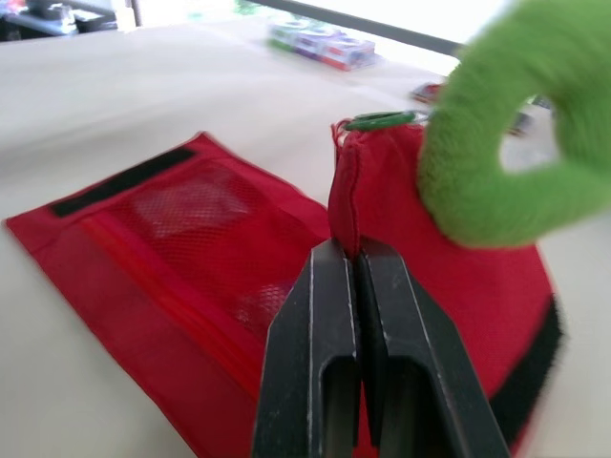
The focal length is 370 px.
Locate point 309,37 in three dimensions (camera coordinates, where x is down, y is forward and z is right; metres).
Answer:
(-0.310, 0.598, 0.006)

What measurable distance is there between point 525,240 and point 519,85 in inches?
2.01

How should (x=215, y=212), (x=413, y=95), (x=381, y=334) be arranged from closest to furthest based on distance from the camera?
(x=381, y=334), (x=215, y=212), (x=413, y=95)

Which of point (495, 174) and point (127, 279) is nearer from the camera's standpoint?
point (495, 174)

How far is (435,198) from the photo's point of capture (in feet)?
0.410

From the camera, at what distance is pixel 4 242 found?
25.9cm

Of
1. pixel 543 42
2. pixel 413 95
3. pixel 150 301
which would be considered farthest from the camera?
pixel 413 95

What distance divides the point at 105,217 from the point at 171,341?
0.127 m

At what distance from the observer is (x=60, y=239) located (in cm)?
26.1

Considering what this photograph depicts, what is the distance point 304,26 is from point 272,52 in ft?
0.260

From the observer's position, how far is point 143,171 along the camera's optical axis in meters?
0.324

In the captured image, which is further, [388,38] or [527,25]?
[388,38]

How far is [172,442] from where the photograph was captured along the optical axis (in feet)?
0.562

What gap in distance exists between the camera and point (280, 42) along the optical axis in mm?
630

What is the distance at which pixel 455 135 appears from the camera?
0.117 metres

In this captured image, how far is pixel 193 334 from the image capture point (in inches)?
8.16

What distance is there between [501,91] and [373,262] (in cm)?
7.8

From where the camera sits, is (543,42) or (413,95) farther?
(413,95)

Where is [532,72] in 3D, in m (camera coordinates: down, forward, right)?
(-0.048, 0.111, 0.069)

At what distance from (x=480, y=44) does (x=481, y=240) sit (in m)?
0.063

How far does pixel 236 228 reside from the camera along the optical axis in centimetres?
27.4

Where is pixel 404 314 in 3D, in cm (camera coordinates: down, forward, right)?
(1.5, 6.3, 1.7)

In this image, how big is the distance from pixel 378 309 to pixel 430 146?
0.075m
